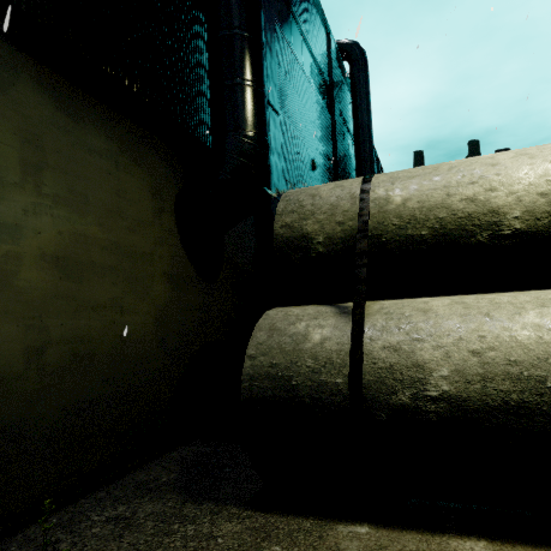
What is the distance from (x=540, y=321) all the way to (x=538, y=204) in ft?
4.47

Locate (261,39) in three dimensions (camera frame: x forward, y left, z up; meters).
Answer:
(6.76, 0.22, 3.93)

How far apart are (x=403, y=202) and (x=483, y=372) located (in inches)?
84.4

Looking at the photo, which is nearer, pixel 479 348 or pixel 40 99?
pixel 479 348

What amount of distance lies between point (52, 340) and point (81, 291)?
2.25ft

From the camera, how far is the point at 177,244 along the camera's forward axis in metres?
6.57

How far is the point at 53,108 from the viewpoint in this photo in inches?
186

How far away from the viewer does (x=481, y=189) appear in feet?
13.4

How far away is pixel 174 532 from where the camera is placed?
10.7ft

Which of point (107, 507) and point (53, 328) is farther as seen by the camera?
point (53, 328)

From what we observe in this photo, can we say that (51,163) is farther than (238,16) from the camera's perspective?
No

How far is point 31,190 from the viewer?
4.35m

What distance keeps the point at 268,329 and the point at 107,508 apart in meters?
2.43

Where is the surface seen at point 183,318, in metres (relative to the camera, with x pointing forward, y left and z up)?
(6.50, 1.53, -0.75)

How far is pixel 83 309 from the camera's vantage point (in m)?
4.75

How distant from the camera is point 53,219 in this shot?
14.9 ft

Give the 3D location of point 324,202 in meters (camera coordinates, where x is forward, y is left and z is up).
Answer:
(4.86, -0.63, 0.90)

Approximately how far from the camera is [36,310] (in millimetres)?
4215

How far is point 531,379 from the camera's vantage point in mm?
2836

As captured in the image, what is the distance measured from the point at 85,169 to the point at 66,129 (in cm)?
48

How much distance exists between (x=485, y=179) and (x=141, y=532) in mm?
4864

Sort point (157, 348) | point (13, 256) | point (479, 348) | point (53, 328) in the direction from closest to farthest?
1. point (479, 348)
2. point (13, 256)
3. point (53, 328)
4. point (157, 348)

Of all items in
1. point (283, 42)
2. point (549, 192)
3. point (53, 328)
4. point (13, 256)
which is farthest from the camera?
point (283, 42)
